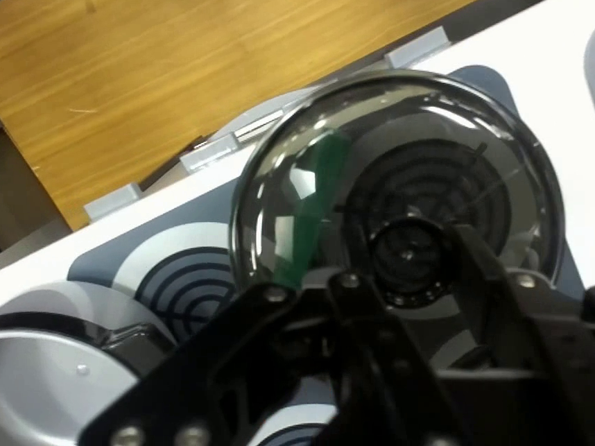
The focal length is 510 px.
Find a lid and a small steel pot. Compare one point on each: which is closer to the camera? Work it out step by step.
Lid: pixel (399, 155), depth ≈ 17.5 cm
Small steel pot: pixel (30, 372), depth ≈ 29.5 cm
Depths: 17.5 < 29.5
Answer: lid
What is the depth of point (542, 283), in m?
0.127
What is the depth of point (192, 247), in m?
0.277
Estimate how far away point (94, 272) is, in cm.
27.9
